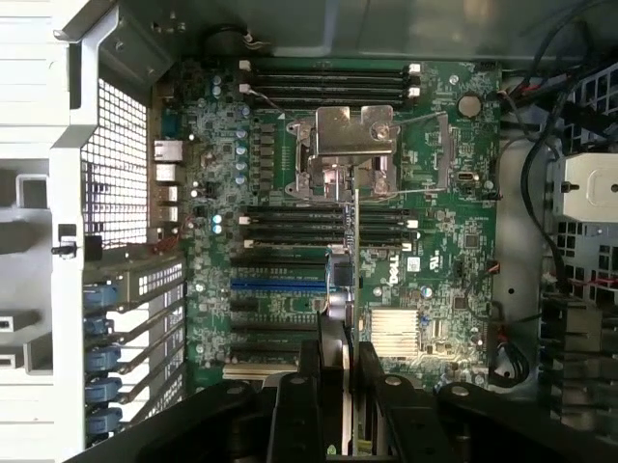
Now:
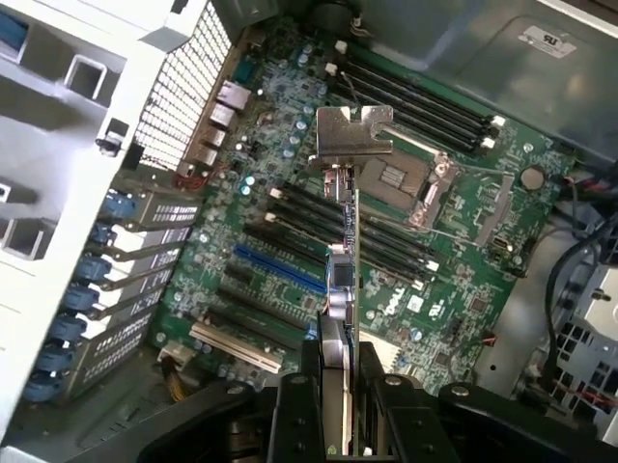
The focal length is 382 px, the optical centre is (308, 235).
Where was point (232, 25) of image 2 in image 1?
[137, 92]
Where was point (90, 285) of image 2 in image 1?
[109, 375]
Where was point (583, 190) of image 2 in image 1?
[522, 95]
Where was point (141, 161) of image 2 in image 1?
[106, 248]
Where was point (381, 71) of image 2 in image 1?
[291, 70]
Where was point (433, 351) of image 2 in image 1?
[449, 300]
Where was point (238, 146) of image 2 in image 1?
[194, 192]
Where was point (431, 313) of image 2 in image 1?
[432, 267]
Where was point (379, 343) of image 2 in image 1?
[395, 315]
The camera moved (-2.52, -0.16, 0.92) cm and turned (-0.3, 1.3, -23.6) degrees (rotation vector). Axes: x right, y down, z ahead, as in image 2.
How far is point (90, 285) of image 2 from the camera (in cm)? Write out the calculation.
Same point in image 1: (109, 375)
Lens distortion: small
Corrected for the turn = (109, 375) rotated by (0.3, -1.3, 23.6) degrees = (59, 280)
Parallax in x = 59 - 90 = -31 px
Pixels from centre = 59 - 308 = -249 px
Depth = (focal length · move right - pixels from centre · move ahead) / parallax = (382 · (-2.52) - (-249) · 0.92) / (-31) = (-962.64 - (-229.08)) / (-31) = -733.56 / (-31) = 23.7 cm
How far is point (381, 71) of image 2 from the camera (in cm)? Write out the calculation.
Same point in image 1: (291, 70)
Lens distortion: small
Corrected for the turn = (291, 70) rotated by (0.3, -1.3, 23.6) degrees = (351, 73)
Parallax in x = 351 - 381 = -30 px
Pixels from centre = 351 - 308 = 43 px
Depth = (focal length · move right - pixels from centre · move ahead) / parallax = (382 · (-2.52) - 43 · 0.92) / (-30) = (-962.64 - 39.56) / (-30) = -1002.2 / (-30) = 33.4 cm
